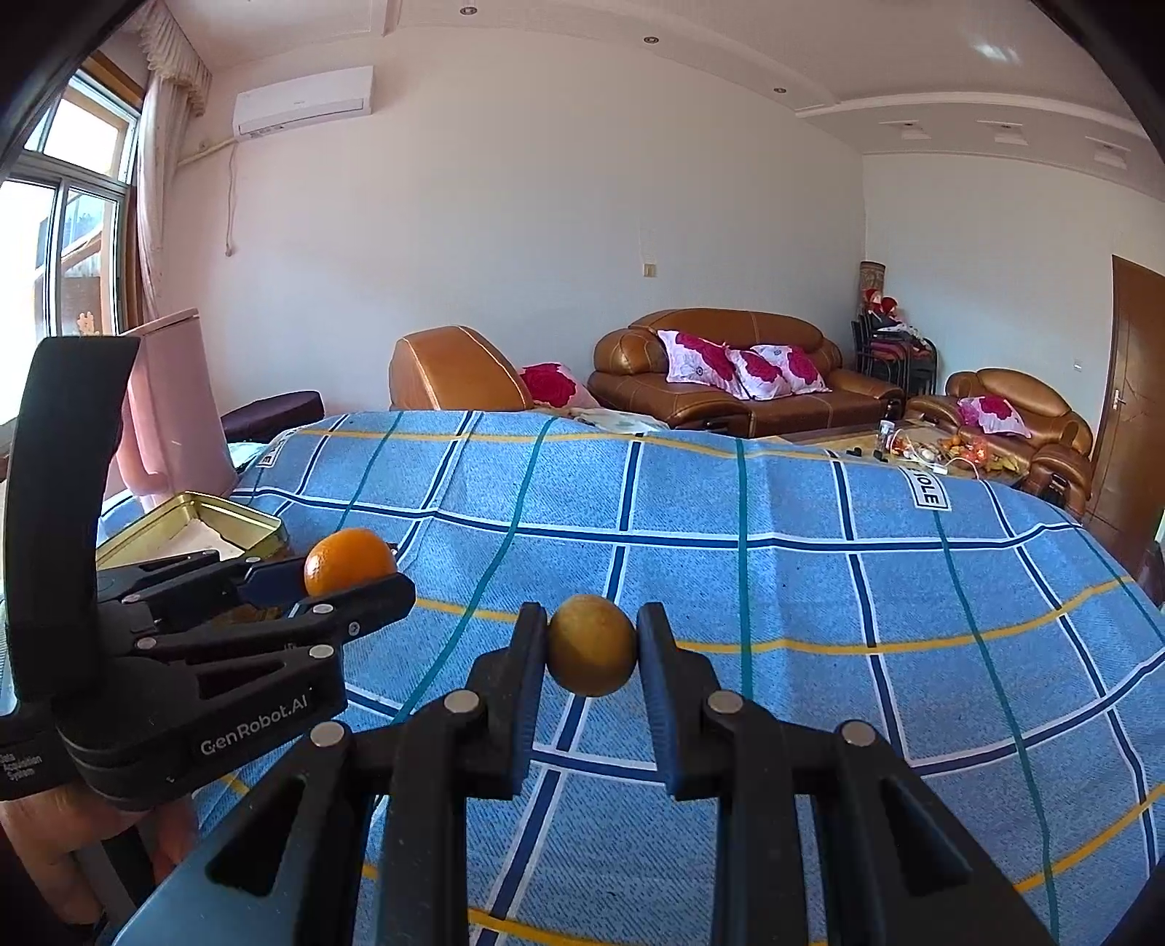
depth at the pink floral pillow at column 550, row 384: 1941 mm.
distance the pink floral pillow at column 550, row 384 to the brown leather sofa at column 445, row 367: 753 mm.
